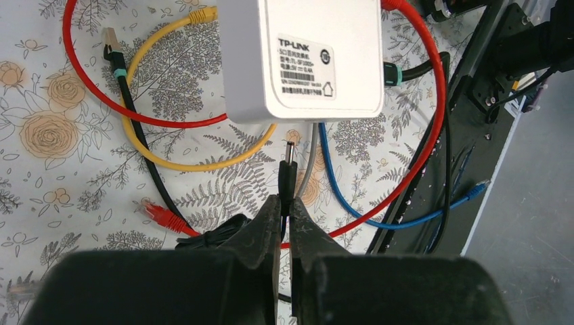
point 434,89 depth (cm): 41.0
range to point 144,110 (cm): 27.1
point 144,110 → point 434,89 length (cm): 37.3
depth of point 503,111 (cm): 45.9
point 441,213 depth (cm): 39.9
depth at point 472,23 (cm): 44.7
